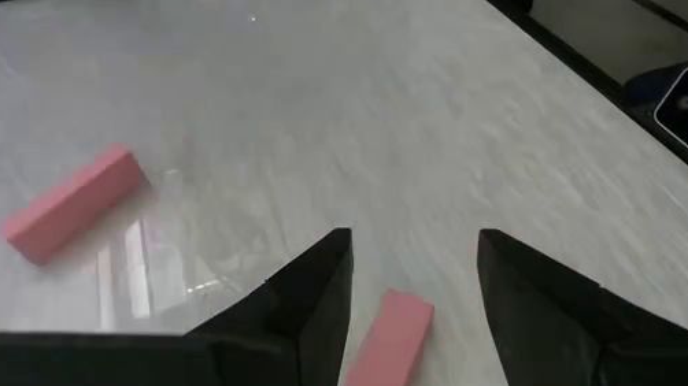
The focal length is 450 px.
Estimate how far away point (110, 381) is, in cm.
3.6
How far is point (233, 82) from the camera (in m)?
0.343
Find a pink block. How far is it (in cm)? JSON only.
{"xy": [63, 211], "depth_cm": 24.2}
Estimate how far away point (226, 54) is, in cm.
37.0
